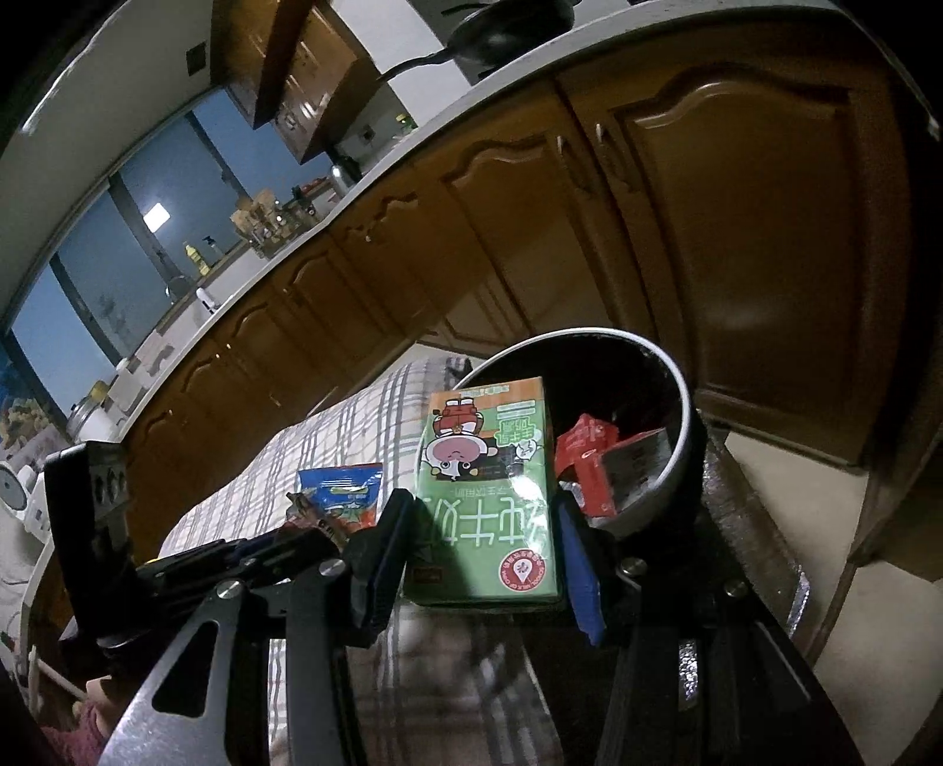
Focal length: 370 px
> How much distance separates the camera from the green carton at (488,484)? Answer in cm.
Looks like 11 cm.
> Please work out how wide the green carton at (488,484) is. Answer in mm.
43 mm or so.
